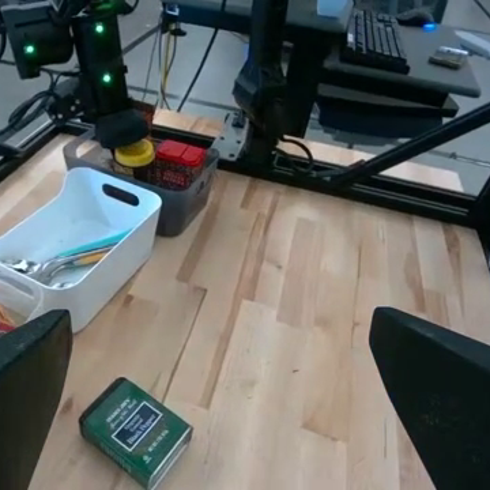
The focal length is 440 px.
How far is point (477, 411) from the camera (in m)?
0.073
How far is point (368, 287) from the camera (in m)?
0.567
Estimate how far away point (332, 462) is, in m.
0.393
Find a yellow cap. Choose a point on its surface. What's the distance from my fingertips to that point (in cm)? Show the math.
Where the fingertips would meet: at (223, 326), depth: about 11.0 cm
Yellow cap: at (134, 154), depth: about 56.1 cm
Forward = object depth - fingertip depth = 56.1 - 11.0 = 45.1 cm
Right of the fingertips: about -7.1 cm
Down from the fingertips: about -13.9 cm
Total distance = sqrt(forward^2 + right^2 + down^2) = sqrt(45.1^2 + (-7.1)^2 + (-13.9)^2) = 47.7 cm
